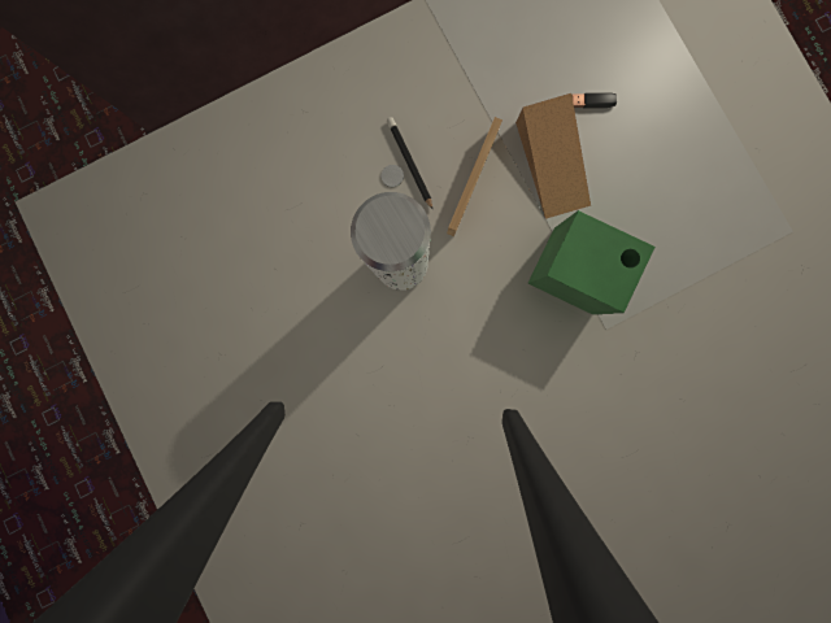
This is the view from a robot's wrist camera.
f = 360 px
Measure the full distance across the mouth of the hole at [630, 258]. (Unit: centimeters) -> 1.7 cm.
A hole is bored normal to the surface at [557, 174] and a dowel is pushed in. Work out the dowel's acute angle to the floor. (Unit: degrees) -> 76°.
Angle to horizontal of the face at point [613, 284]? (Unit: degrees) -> 0°.
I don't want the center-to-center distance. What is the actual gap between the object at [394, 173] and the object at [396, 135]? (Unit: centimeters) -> 0.7 cm.
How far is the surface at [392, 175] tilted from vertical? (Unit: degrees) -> 90°.
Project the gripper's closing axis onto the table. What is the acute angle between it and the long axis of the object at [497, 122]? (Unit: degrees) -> 69°.
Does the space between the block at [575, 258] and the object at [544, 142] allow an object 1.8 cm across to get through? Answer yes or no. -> No.
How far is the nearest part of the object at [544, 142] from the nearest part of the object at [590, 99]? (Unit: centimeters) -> 1.0 cm.
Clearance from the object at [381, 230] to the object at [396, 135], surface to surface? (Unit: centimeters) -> 3.7 cm.
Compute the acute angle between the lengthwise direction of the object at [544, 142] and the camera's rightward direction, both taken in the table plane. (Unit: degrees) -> 74°.
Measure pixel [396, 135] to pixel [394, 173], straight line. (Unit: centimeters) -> 3.7 cm.
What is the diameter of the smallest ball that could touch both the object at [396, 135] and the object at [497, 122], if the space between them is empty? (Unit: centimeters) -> 2.2 cm.
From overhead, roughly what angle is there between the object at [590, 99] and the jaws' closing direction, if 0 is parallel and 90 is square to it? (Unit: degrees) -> 2°.
